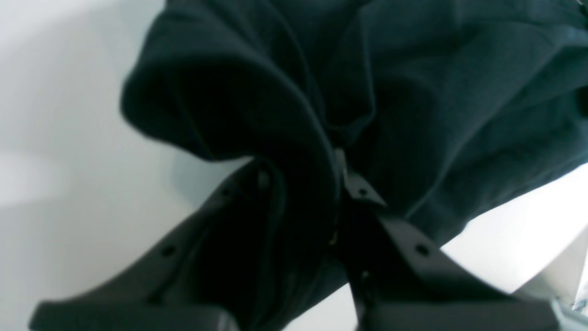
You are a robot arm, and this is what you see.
Depth to the spot at pixel (x=36, y=139), please. Use cm.

8.1 cm

Which is further off, the spot at pixel (x=69, y=265) or the spot at pixel (x=494, y=219)?

the spot at pixel (x=494, y=219)

Estimate depth: the spot at pixel (x=173, y=217). Use cm.

10.0 cm

Based on this photo, what's the distance between the spot at pixel (x=102, y=25) and the spot at pixel (x=494, y=219)? Use cm.

26.9 cm

how far away is the spot at pixel (x=69, y=265) from the spot at pixel (x=193, y=245)
Use cm.

6.4 cm

What's the z-distance of the spot at pixel (x=49, y=219) from the camera? Use cm.

8.5 cm

The spot at pixel (x=102, y=25) is how far from the camera? Use cm.

8.1 cm

